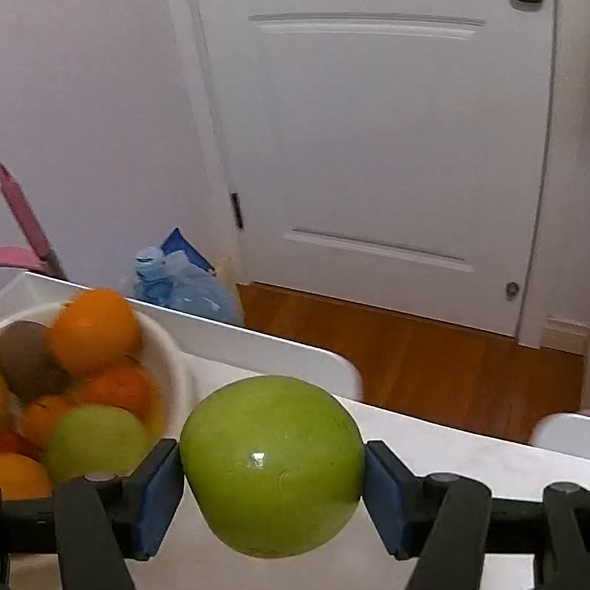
Suppose a detector swapped the horizontal pixel positions of the smaller orange fruit at pixel column 125, row 388 and the kiwi, with x growing rightward. Would the x-value it gives the smaller orange fruit at pixel column 125, row 388 be too large or too small? too small
Would the kiwi have to move rightward in the picture to reach its centre? yes
